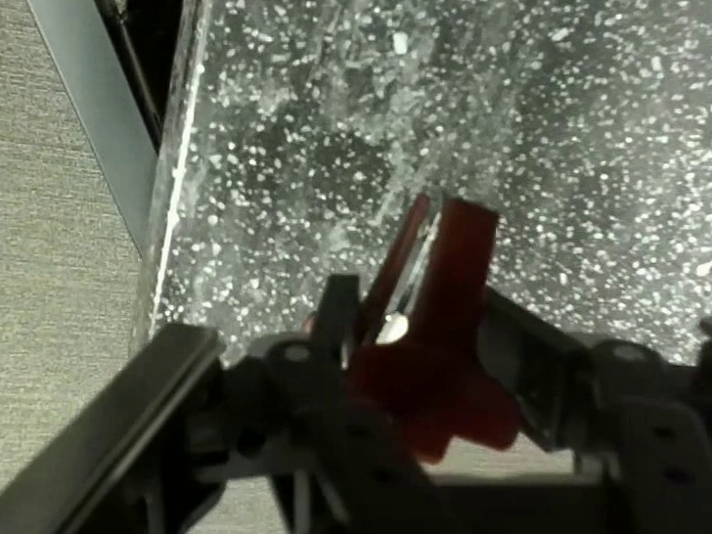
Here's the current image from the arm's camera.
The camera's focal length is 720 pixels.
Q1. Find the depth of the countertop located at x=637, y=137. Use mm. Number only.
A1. 226

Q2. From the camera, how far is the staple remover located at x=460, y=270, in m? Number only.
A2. 0.151

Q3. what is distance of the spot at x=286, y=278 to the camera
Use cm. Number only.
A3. 22.4

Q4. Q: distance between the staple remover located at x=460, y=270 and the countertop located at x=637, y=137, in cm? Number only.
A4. 10.6

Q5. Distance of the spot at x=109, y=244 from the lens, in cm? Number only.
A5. 108.7

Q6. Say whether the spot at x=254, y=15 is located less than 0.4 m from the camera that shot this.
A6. yes

